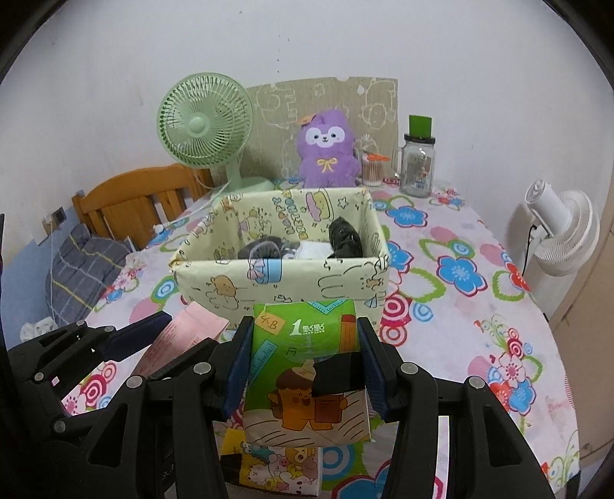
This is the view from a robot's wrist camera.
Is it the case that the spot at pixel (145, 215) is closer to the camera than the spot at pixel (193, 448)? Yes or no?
No.

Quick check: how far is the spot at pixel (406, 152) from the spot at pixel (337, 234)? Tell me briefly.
About 33.0 centimetres.

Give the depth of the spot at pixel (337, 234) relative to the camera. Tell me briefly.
26.5 centimetres from the camera.

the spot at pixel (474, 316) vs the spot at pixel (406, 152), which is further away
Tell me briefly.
It's the spot at pixel (406, 152).

